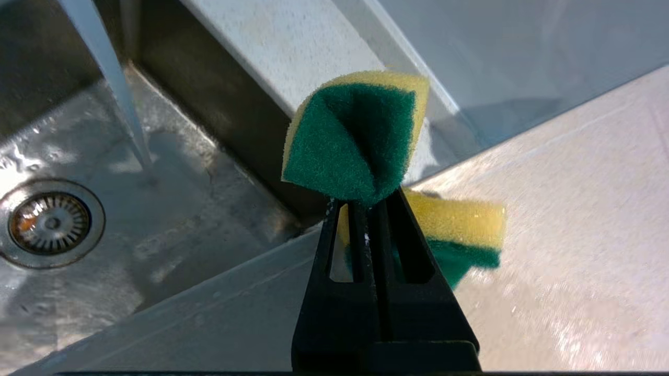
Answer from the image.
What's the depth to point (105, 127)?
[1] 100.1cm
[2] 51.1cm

2

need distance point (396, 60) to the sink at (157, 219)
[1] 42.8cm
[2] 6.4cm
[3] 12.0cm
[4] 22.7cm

1

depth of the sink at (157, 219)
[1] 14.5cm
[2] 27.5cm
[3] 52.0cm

3

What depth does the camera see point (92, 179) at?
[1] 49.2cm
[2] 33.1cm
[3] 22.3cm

1

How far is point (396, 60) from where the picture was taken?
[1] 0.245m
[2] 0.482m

2

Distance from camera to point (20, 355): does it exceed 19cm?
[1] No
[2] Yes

2

